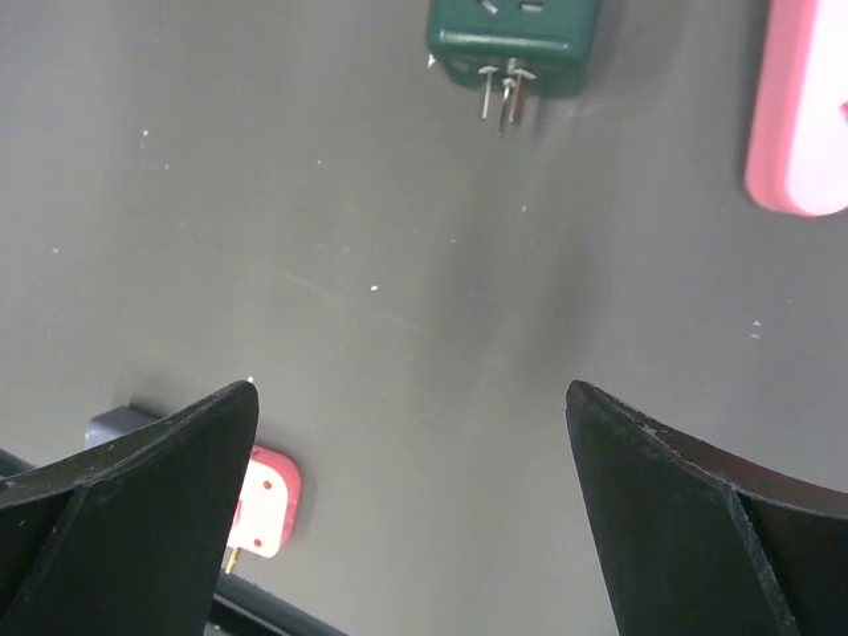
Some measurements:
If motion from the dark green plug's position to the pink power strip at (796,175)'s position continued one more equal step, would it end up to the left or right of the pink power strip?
right
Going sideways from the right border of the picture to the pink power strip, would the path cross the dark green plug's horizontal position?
no
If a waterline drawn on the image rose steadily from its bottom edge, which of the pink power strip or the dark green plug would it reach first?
the pink power strip
